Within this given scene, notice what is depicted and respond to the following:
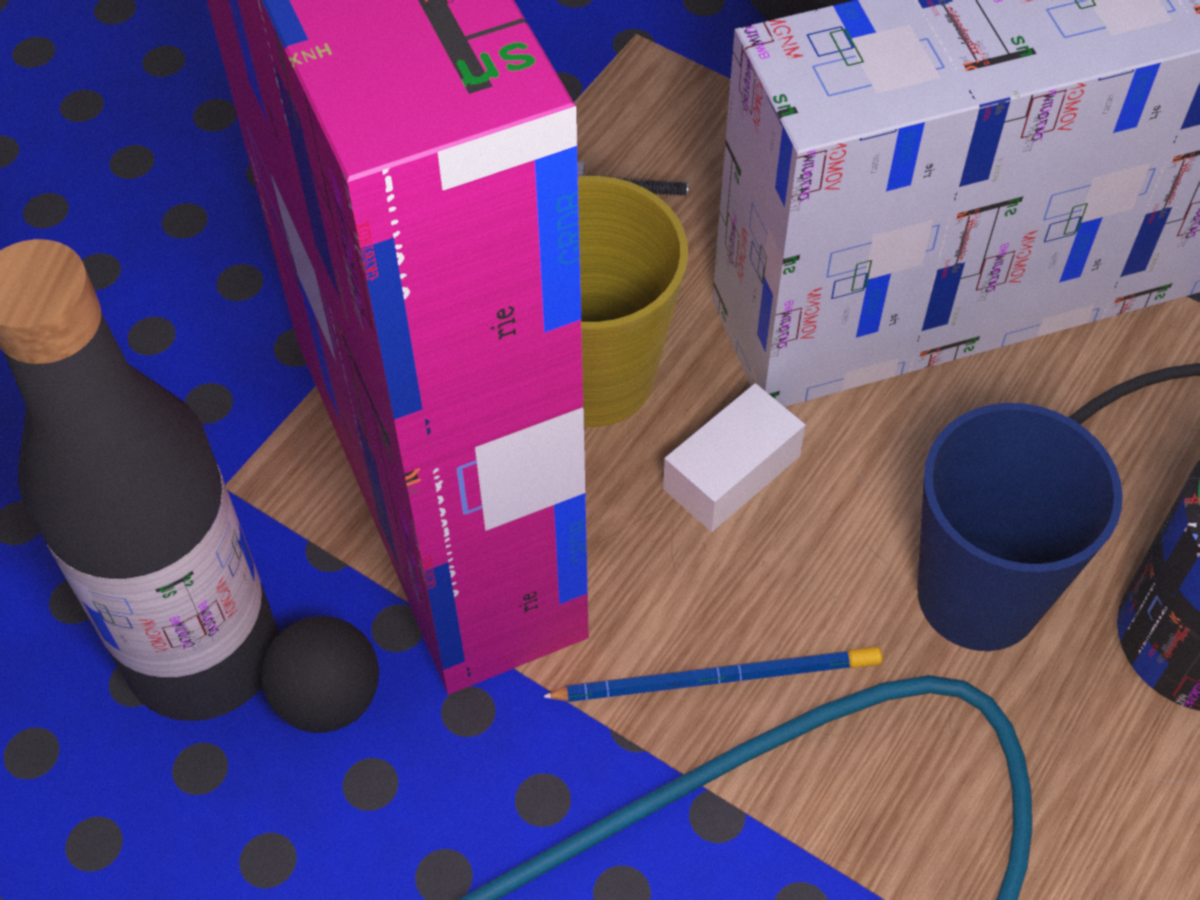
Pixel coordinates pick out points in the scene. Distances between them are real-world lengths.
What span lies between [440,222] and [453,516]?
14.2 cm

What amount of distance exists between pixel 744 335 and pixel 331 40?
31.8cm

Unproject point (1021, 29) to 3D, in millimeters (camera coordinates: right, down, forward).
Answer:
(149, -149, 612)

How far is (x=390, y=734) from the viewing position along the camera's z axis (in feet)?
2.122

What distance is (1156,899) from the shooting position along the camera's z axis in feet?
2.005

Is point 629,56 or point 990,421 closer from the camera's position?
point 990,421

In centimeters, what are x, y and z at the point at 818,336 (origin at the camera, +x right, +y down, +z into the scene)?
(8.6, -4.5, 68.4)

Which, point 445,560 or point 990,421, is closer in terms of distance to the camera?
point 445,560

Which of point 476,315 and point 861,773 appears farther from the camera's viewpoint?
point 861,773

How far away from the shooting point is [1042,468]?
63.8 centimetres

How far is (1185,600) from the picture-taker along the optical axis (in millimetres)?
597

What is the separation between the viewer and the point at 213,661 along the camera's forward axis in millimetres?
616

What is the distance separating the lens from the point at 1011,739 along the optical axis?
636 millimetres

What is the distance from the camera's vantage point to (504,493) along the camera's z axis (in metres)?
0.550

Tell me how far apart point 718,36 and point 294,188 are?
36.8 centimetres

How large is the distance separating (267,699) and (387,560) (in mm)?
82

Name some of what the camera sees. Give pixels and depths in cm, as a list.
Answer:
- block [733,457]: 68.1 cm
- ball [320,674]: 61.5 cm

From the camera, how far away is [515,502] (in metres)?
0.557
